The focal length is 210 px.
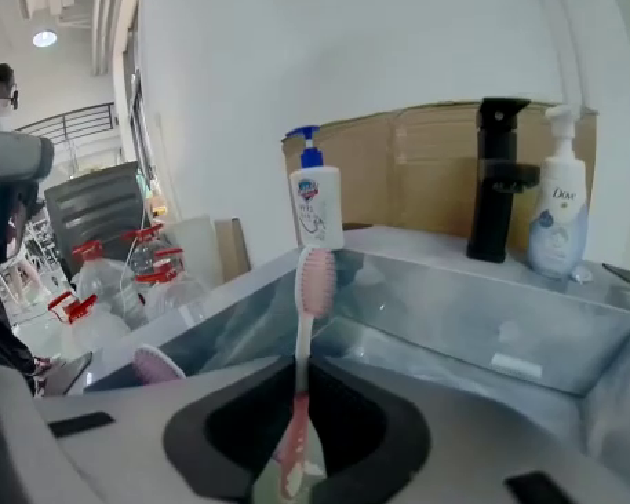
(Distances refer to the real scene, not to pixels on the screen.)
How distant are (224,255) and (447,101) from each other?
3.299 ft

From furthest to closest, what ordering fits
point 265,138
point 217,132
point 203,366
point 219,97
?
point 217,132 > point 219,97 > point 265,138 > point 203,366

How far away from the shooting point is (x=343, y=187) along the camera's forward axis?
430 mm

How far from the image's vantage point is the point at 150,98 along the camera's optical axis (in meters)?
1.144

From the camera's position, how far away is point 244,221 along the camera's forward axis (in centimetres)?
79.0

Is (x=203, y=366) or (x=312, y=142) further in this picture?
(x=312, y=142)

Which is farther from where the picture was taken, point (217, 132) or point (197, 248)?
point (197, 248)

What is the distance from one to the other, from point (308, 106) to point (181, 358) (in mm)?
528

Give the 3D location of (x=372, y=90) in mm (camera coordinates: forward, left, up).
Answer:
(329, -113, 305)

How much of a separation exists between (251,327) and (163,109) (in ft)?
5.336

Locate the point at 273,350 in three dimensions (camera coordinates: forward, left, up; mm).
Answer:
(260, 54, -132)

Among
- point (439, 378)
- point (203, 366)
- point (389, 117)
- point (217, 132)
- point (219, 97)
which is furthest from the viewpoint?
point (217, 132)

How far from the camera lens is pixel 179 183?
1.189 m

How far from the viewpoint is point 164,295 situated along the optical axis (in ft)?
1.870

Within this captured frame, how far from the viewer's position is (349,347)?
295mm

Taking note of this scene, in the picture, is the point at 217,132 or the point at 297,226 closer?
the point at 297,226

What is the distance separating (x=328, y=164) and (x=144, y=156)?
3.886m

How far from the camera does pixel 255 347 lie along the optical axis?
23.6 centimetres

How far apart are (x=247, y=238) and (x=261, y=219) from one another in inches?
6.33

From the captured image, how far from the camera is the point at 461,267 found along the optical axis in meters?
0.212

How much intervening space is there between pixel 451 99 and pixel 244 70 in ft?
1.923

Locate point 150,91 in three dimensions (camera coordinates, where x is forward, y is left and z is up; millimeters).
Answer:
(1113, 1274, 1280)

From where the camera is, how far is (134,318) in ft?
2.221
